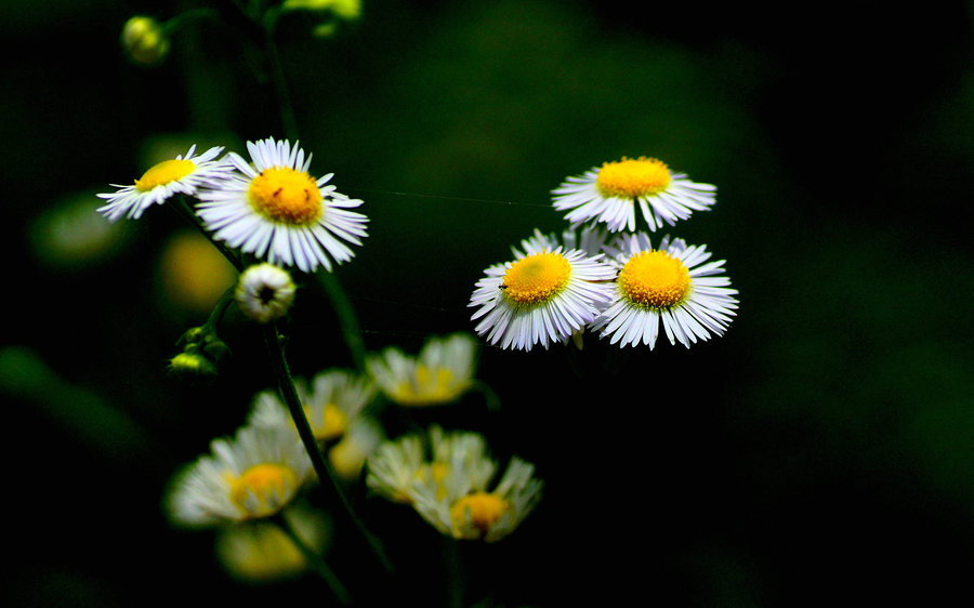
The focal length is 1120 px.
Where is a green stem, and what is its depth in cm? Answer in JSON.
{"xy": [311, 437], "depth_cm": 11.0}
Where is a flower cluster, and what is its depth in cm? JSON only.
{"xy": [254, 202], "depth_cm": 11.7}
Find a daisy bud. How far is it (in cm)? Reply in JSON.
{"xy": [265, 292], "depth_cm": 10.6}
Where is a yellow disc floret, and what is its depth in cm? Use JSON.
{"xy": [633, 177], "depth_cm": 13.9}
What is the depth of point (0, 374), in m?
0.171
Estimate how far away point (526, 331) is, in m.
0.123
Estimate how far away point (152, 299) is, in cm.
20.0
